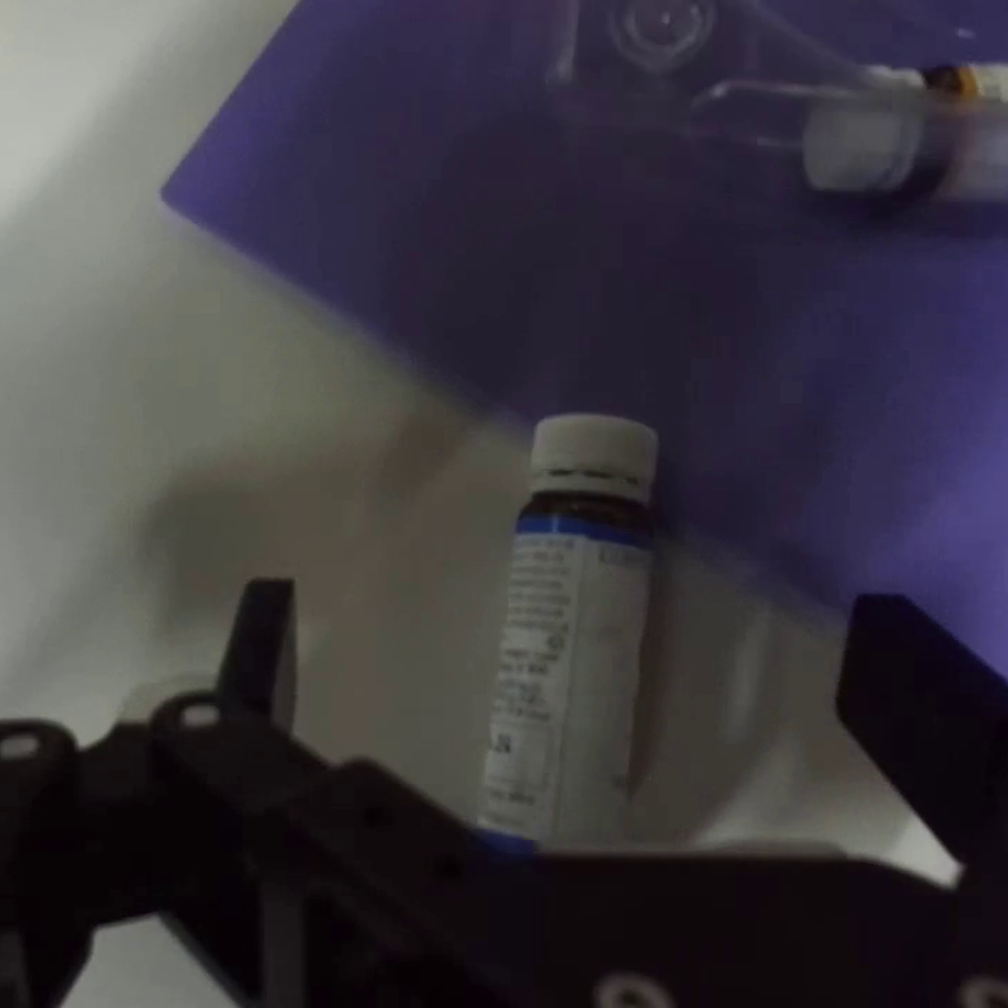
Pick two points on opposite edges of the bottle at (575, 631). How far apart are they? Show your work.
Actual size ≈ 2.4 cm
Edges: (503, 622), (643, 640)
Apparent size = √((643 − 503)² + (640 − 622)²) = 141 px
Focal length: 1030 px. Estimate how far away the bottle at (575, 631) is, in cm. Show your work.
Distance from the camera = focal length × actual size ÷ apparent size = 1030 × 2.4 ÷ 141 = 17.5 cm
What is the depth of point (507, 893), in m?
0.081
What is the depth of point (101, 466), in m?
0.197
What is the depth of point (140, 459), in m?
0.197
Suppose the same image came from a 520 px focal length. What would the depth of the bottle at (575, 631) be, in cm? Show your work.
Distance from the camera = focal length × actual size ÷ apparent size = 520 × 2.4 ÷ 141 = 8.9 cm
